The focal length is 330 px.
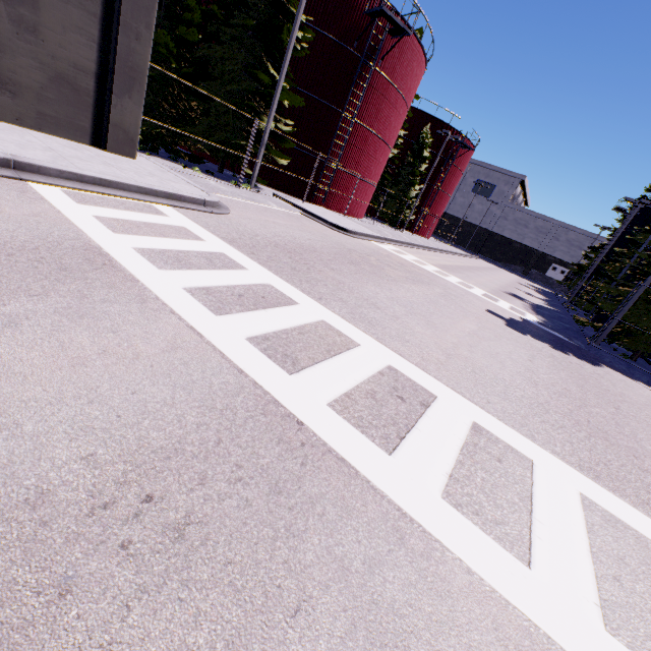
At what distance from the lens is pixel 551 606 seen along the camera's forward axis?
8.16 feet

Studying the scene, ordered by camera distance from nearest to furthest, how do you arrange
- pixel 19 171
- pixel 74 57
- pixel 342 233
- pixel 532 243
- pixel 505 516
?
1. pixel 505 516
2. pixel 19 171
3. pixel 74 57
4. pixel 342 233
5. pixel 532 243

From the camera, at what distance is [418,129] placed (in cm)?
3684

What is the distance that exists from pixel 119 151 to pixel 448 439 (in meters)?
12.7

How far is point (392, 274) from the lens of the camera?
1213 centimetres

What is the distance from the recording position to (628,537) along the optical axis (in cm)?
360

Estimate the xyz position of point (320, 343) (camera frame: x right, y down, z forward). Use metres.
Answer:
(-0.07, 0.27, 4.90)

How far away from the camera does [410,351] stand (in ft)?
19.7

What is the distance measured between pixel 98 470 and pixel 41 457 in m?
0.34

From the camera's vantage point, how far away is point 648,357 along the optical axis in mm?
17484

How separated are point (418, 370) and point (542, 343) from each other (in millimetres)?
8667

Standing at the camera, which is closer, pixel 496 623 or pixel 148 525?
pixel 148 525

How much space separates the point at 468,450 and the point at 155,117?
60.5ft

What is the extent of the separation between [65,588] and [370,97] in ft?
87.4

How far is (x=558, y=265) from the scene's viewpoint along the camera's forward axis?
63.5 m

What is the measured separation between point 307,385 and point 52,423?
90.5 inches

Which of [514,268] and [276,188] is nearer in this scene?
[276,188]

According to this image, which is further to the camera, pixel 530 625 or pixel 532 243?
pixel 532 243

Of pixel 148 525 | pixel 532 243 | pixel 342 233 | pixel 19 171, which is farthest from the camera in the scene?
pixel 532 243

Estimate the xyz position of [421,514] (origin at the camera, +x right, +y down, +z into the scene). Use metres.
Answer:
(0.82, 1.62, 2.79)

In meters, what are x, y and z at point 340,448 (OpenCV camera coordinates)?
(0.14, 1.17, 3.11)

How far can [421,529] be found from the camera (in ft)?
8.70

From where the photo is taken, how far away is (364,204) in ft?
93.2
